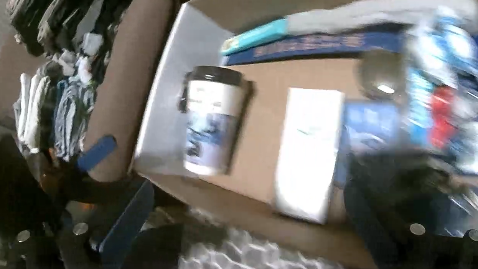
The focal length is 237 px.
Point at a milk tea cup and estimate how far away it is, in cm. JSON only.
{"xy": [212, 116], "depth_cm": 28.8}
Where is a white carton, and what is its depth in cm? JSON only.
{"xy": [308, 155], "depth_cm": 22.1}
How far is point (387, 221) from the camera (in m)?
0.069
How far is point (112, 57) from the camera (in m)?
0.701
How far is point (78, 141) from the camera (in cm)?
65.9
